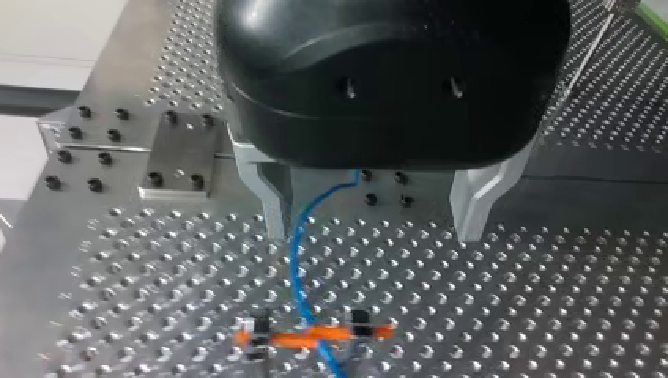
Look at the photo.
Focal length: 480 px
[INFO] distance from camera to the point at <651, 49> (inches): 29
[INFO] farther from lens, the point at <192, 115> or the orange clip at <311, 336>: point at <192, 115>
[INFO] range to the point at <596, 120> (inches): 22
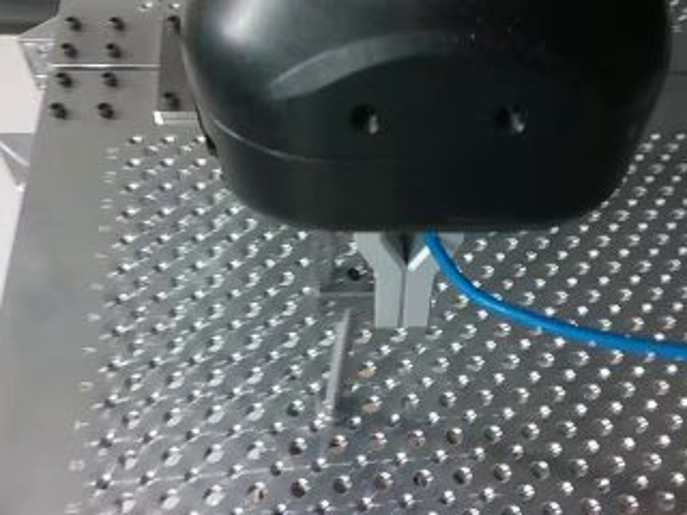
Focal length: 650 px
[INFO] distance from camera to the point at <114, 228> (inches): 15
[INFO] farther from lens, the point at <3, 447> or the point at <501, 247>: point at <501, 247>
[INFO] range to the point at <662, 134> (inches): 19
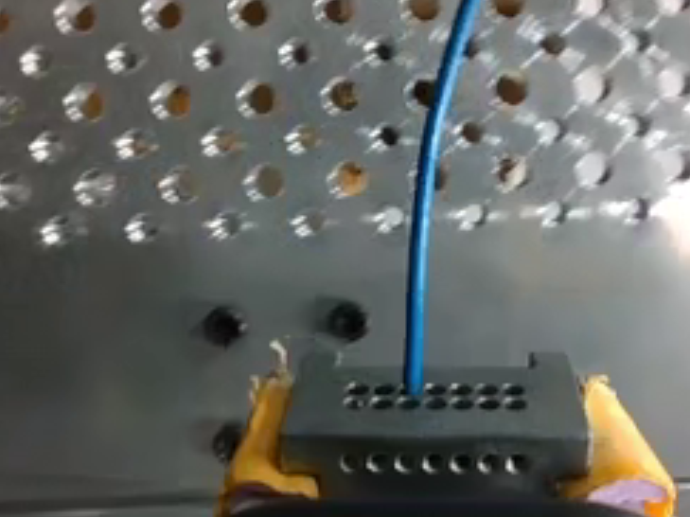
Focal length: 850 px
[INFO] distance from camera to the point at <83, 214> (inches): 8
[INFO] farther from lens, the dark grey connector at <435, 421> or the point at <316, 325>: point at <316, 325>
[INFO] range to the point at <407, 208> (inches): 8
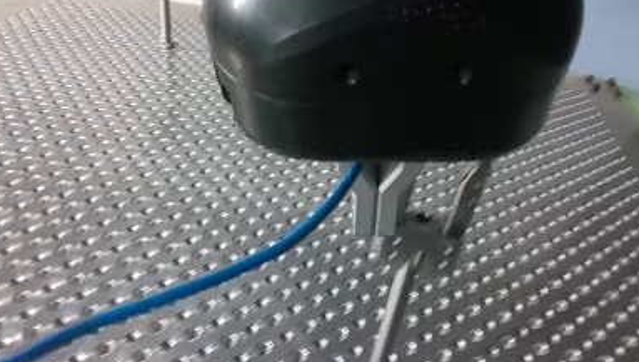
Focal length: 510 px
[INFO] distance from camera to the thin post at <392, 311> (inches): 8
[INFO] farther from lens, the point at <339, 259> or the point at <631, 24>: point at <631, 24>
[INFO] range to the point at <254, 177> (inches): 16
